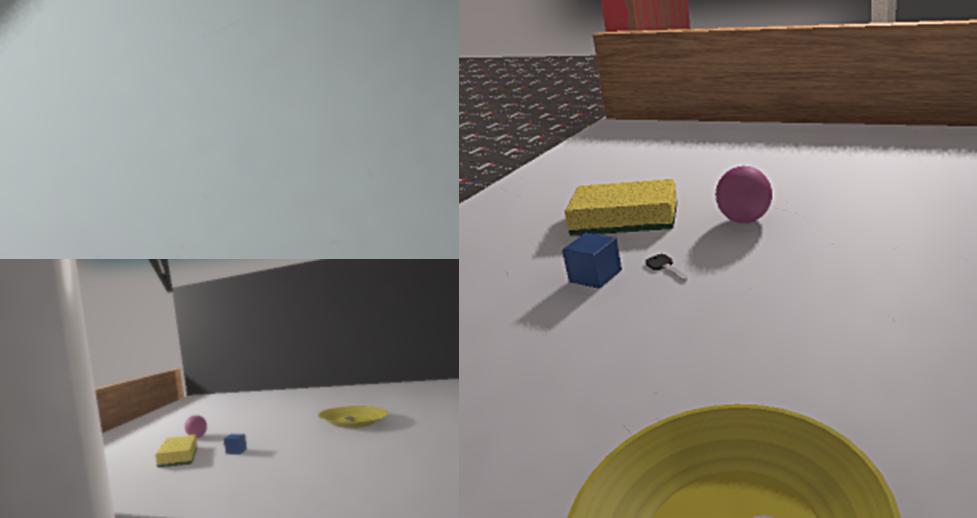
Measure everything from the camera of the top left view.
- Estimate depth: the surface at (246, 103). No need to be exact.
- 685 millimeters
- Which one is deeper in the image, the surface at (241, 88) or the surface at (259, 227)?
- the surface at (241, 88)
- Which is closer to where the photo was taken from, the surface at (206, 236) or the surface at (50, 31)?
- the surface at (206, 236)
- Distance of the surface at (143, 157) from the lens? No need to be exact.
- 612 millimeters
